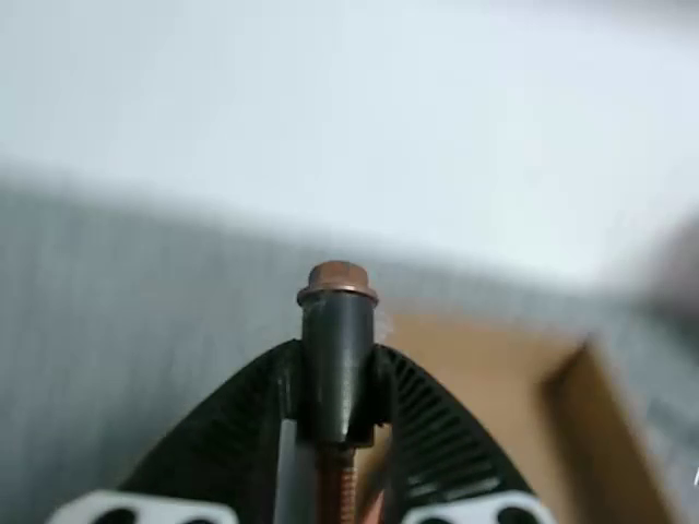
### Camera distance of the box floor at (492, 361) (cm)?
31.9

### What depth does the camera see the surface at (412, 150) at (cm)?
39.2

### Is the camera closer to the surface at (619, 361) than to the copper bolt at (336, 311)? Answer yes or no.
No.

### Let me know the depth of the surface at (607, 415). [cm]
27.3

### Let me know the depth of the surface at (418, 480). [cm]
8.1

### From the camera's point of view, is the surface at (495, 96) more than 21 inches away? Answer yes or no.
No.

